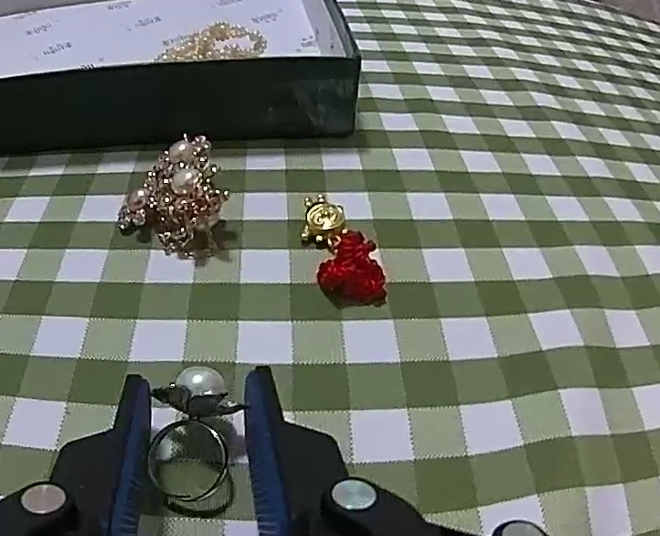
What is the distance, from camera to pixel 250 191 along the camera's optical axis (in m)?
0.195

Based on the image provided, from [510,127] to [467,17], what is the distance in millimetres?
149

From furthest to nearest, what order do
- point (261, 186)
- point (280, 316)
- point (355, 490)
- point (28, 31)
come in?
point (28, 31)
point (261, 186)
point (280, 316)
point (355, 490)

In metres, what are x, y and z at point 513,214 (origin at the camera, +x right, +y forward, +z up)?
(0.068, 0.197, 0.019)

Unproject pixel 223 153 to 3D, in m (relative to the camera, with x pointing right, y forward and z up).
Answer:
(-0.040, 0.211, 0.044)

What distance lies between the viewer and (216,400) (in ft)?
0.412

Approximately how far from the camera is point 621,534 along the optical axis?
11.3cm

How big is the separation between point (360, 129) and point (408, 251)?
0.073 meters

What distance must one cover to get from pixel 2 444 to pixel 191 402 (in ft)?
0.164

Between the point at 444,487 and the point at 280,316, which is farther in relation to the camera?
the point at 280,316

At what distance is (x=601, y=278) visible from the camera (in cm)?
17.6

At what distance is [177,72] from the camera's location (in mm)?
191

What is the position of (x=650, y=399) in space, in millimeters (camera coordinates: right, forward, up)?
(97, 143, -37)

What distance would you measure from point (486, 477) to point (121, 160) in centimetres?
17.0

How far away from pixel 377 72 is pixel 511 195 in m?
0.106

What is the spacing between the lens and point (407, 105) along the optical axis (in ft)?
0.816

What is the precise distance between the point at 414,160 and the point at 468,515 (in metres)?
0.139

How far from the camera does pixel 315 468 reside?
89 millimetres

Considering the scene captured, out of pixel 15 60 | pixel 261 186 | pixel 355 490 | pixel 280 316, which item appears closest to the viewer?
pixel 355 490

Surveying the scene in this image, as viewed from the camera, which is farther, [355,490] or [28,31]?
[28,31]

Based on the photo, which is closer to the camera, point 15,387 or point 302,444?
point 302,444

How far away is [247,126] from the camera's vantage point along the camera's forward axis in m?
0.214

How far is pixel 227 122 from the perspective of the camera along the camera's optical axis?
0.211 m
